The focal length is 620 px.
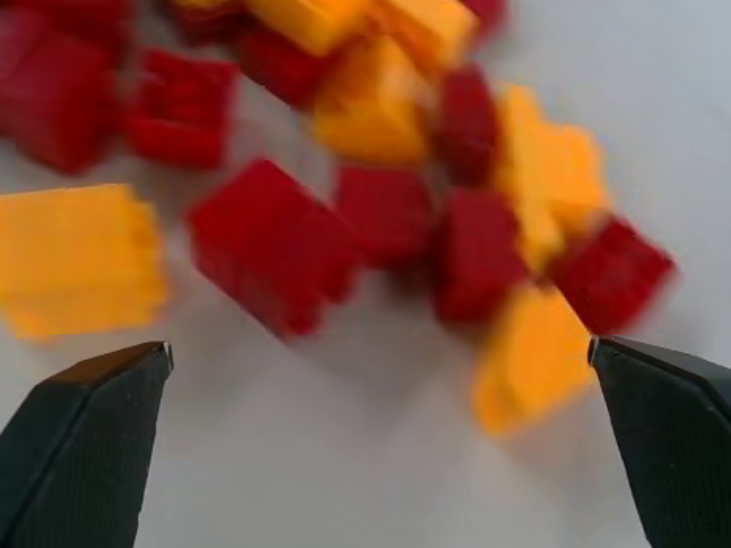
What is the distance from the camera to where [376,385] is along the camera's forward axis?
0.597 feet

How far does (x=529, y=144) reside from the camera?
0.207m

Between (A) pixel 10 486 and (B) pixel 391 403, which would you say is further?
(B) pixel 391 403

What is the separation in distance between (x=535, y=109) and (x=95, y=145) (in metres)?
0.145

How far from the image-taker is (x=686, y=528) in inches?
2.92

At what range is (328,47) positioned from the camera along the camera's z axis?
0.208 m

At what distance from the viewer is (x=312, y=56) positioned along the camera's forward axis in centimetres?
20.9

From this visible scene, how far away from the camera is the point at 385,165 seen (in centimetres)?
21.8

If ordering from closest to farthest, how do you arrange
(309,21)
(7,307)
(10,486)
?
1. (10,486)
2. (7,307)
3. (309,21)

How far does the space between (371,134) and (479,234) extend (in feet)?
0.175

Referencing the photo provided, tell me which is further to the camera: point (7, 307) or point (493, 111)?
point (493, 111)

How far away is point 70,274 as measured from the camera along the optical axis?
14.5 centimetres

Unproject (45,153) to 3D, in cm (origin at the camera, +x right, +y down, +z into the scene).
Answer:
(-9.4, -3.6, 18.1)

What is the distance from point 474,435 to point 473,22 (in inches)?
6.16

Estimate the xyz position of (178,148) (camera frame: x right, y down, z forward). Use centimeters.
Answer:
(-5.7, -3.8, 18.8)

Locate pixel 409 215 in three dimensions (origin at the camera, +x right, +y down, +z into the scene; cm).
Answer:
(1.3, -1.8, 19.1)

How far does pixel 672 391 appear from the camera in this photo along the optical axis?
0.079m

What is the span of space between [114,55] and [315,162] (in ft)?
0.235

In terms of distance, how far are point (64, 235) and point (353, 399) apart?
89 millimetres

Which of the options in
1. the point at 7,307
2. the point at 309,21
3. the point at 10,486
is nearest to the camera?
the point at 10,486

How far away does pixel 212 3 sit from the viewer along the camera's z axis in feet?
0.674

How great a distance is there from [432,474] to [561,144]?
0.119m

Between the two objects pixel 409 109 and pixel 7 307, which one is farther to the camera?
pixel 409 109
